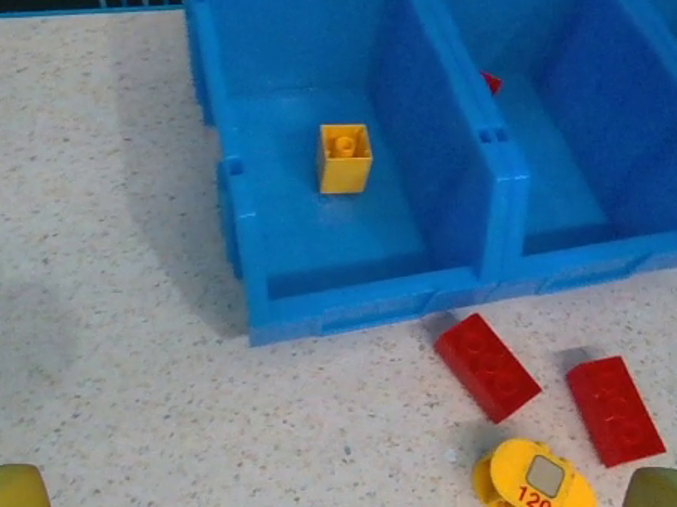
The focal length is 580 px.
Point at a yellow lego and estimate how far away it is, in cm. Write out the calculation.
Location: (345, 159)
Opposite edges: (344, 125), (344, 192)
Size in the image = 192 − 125 = 67 px
Physical size ≈ 4.8 cm
Depth = focal length × physical size / size in the image = 580 × 4.8 / 67 = 41.6 cm
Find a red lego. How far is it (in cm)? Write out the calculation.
Location: (481, 362)
Opposite edges: (454, 327), (519, 408)
Size in the image = √((519 − 454)² + (408 − 327)²) = 104 px
Physical size ≈ 6.3 cm
Depth = focal length × physical size / size in the image = 580 × 6.3 / 104 = 35.1 cm
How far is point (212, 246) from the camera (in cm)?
40.5
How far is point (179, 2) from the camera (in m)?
0.534
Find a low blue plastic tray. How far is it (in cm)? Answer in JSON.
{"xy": [633, 146], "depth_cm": 41.9}
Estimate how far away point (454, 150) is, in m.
0.362
